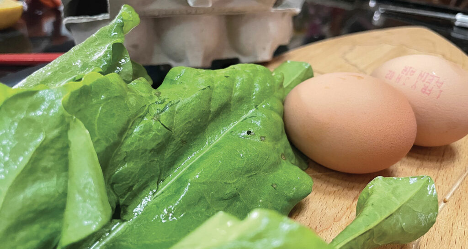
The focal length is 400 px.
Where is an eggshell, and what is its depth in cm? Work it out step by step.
Location: (349, 121)
Edge pixels: (285, 109), (415, 136)
Size in the image = √((415 − 285)² + (136 − 109)²) = 133 px
Physical size ≈ 5.6 cm
Distance = focal length × physical size ÷ size in the image = 400 × 5.6 ÷ 133 = 16.8 cm
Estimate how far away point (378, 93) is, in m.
0.169
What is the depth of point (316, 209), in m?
0.171
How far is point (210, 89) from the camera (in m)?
0.150
